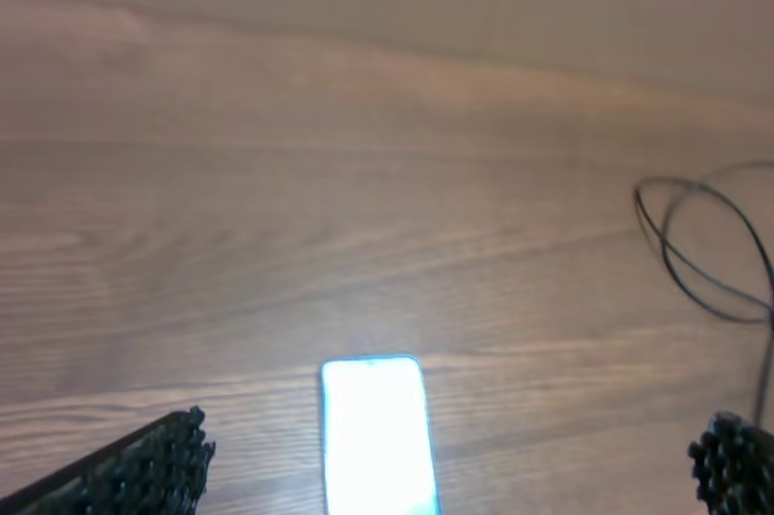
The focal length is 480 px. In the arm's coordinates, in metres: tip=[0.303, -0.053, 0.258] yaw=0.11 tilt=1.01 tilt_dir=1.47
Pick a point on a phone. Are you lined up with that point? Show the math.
Phone: pixel (378, 447)
Where the gripper would land if it went straight down: (301, 509)
Gap right in the image ~ 0.048 m
Gap up in the image ~ 0.041 m
Image right, in the arm's axes = (cos(yaw), sin(yaw)) = (cos(0.11), sin(0.11)) = (0.994, 0.110)
Image up, in the arm's axes = (-sin(yaw), cos(yaw)) = (-0.110, 0.994)
Move = gap right * image right + gap up * image up = 0.048 * (0.994, 0.110) + 0.041 * (-0.110, 0.994) = (0.043, 0.046) m
Target = tip + move = (0.303, -0.053) + (0.043, 0.046) = (0.346, -0.007) m
Distance to move = sqrt(0.043**2 + 0.046**2) = 0.063 m
Lined up (within 0.02 m)? 0.063 >= 0.02, so no
